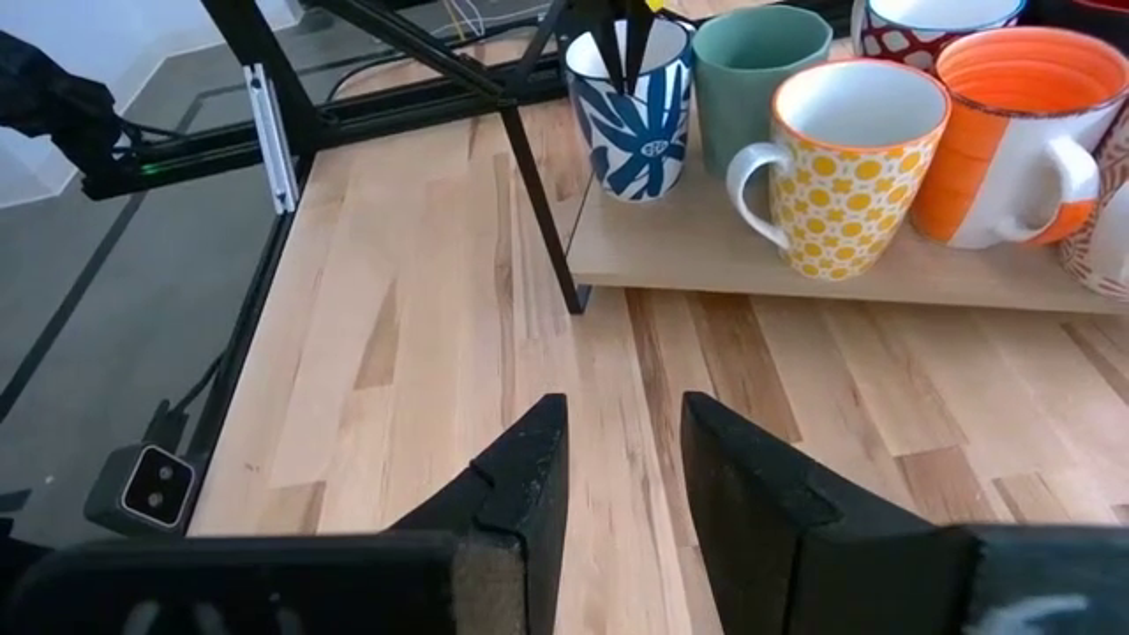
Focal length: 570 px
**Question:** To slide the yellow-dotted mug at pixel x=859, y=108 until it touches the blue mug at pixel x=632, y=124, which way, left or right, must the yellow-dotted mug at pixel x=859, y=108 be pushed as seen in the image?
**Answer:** left

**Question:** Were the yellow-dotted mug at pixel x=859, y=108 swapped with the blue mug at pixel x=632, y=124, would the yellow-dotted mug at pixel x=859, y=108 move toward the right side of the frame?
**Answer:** no

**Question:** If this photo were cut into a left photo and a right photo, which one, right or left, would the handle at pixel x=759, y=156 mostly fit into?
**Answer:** right

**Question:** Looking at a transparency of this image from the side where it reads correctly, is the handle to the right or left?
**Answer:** right

